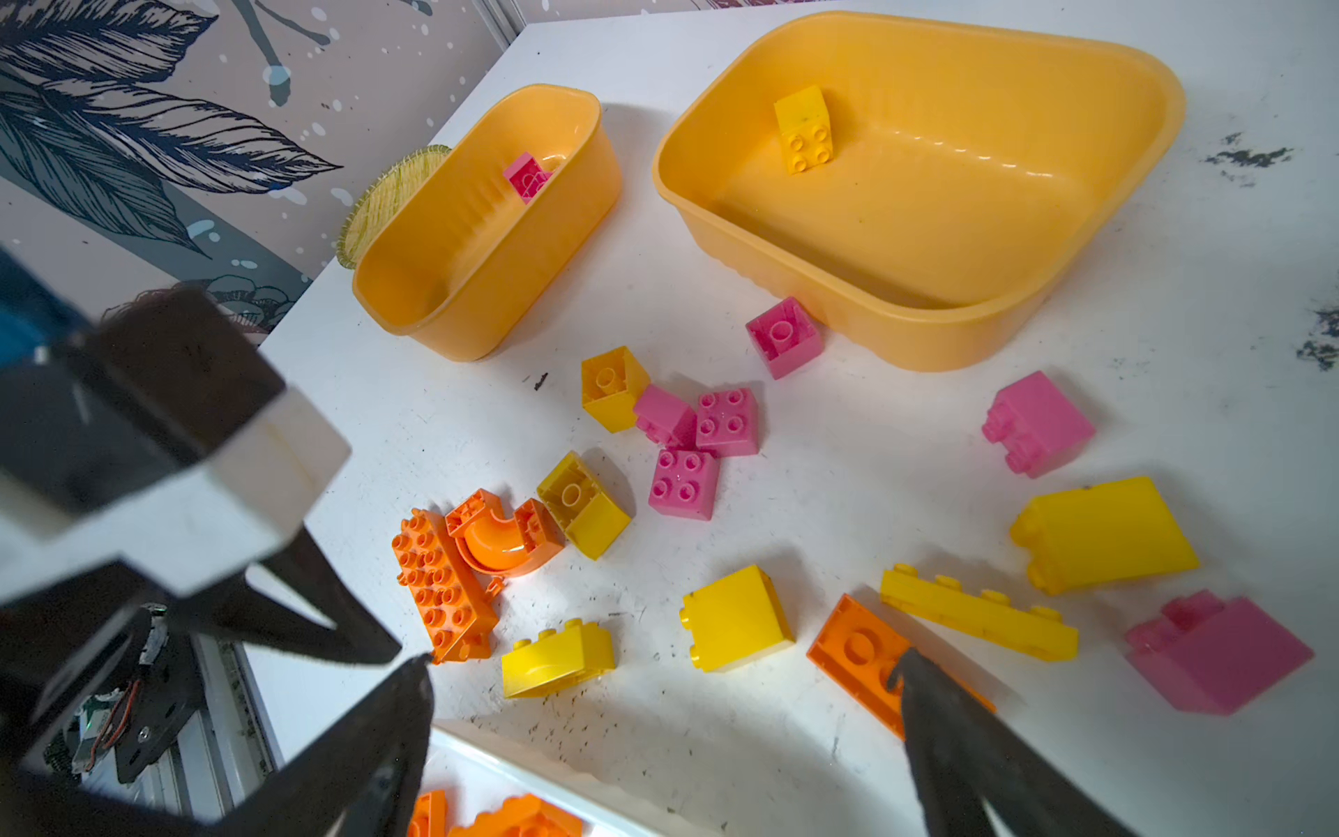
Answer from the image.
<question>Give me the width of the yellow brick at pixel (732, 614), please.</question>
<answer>~4.1 centimeters</answer>
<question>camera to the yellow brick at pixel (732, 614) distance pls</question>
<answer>~21.0 centimeters</answer>
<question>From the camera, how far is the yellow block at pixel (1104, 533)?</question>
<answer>~17.1 centimeters</answer>
